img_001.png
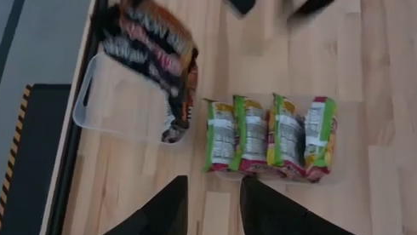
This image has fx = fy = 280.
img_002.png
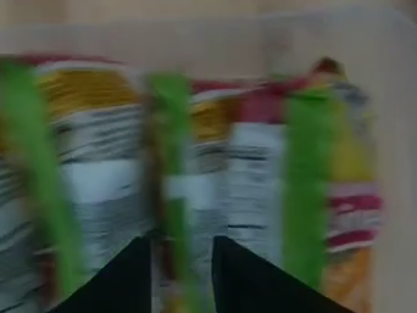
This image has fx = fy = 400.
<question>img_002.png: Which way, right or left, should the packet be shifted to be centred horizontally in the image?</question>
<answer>right</answer>
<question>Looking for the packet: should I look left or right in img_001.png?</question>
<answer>right</answer>
